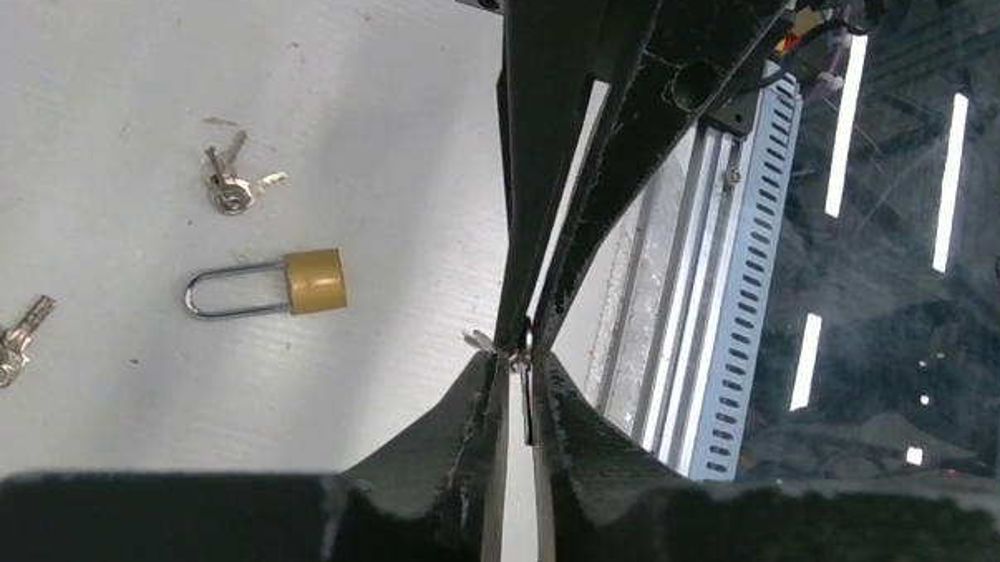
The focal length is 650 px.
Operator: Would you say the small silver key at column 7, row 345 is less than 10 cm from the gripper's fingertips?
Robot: No
